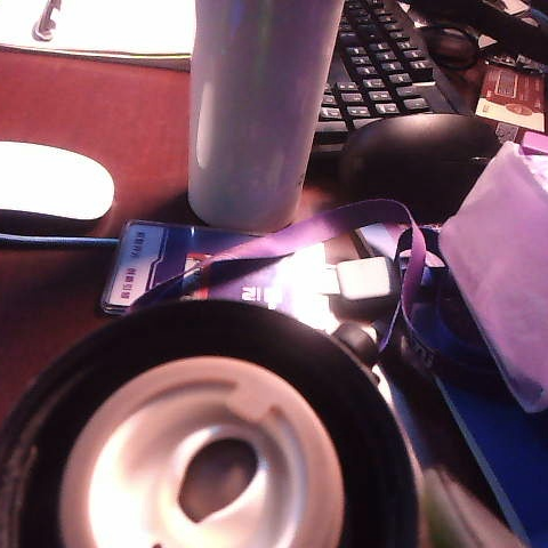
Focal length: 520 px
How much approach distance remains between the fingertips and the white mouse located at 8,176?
It's 19.5 cm.
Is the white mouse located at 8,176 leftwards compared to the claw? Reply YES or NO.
YES
